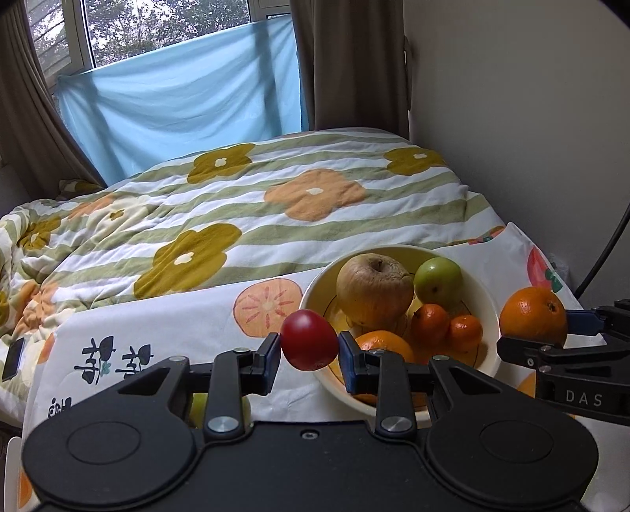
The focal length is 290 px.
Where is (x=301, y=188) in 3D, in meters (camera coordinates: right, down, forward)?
(-0.024, -0.255, 0.861)

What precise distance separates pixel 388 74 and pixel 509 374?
1417mm

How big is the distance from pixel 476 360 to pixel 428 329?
0.062m

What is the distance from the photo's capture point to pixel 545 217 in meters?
0.669

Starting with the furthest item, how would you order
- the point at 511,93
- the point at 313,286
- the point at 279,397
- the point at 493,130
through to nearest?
the point at 493,130 > the point at 511,93 > the point at 313,286 > the point at 279,397

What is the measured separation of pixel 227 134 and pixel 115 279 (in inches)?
40.67

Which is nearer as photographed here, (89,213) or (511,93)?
(511,93)

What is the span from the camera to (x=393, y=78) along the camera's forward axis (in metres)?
1.146

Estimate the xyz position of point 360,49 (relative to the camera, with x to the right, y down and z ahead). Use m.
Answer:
(0.238, -1.044, 1.063)

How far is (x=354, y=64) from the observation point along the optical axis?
1109 mm

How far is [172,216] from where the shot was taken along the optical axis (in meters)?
0.871

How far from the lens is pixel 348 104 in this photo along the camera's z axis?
49.46 inches

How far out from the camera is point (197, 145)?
137.5cm

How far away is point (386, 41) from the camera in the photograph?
1027 mm

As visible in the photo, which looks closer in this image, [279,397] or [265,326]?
[279,397]

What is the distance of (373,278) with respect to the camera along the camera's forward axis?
0.818 feet

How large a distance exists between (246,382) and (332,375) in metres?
0.152

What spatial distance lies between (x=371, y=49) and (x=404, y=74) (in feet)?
0.641

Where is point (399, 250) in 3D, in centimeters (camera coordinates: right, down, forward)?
(10.2, -2.6, 32.6)

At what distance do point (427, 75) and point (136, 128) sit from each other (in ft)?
4.767

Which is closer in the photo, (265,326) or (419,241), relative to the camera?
(265,326)

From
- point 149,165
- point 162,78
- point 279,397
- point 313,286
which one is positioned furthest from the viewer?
point 149,165

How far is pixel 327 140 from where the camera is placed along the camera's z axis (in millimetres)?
1083
